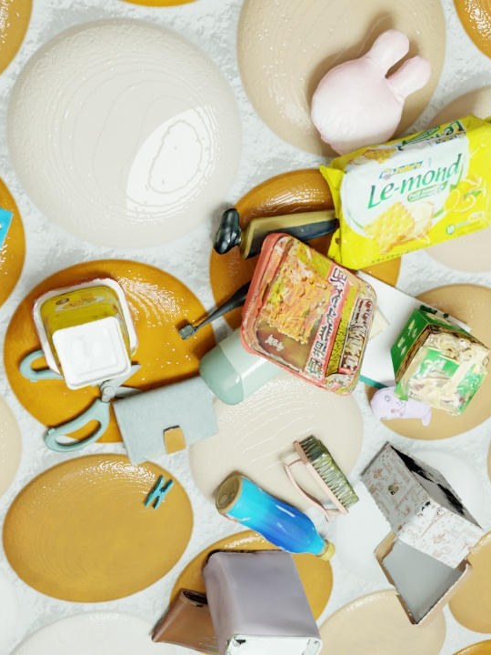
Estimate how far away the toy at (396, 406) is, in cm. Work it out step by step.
Opposite edges: (370, 401), (431, 409)
True size across the line of sight ≈ 9.2 cm
Apparent size = √((431 − 370)² + (409 − 401)²) = 62 px
Focal length ≈ 830 px
Distance from the camera = focal length × true size ÷ apparent size = 830 × 9.2 ÷ 62 = 123.2 cm
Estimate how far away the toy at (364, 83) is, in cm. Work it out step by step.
Opposite edges: (319, 136), (428, 60)
True size across the line of sight ≈ 16.4 cm
Apparent size = √((428 − 319)² + (136 − 60)²) = 133 px
Distance from the camera = focal length × true size ÷ apparent size = 830 × 16.4 ÷ 133 = 102.3 cm
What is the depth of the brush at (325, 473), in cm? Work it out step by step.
Opposite edges: (293, 441), (343, 515)
True size across the line of sight ≈ 13.5 cm
Apparent size = √((343 − 293)² + (515 − 441)²) = 89 px
Distance from the camera = focal length × true size ÷ apparent size = 830 × 13.5 ÷ 89 = 125.9 cm
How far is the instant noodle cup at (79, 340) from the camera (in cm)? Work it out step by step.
Opposite edges: (73, 285), (101, 384)
True size across the line of sight ≈ 12.5 cm
Apparent size = √((101 − 73)² + (384 − 285)²) = 103 px
Distance from the camera = focal length × true size ÷ apparent size = 830 × 12.5 ÷ 103 = 100.7 cm
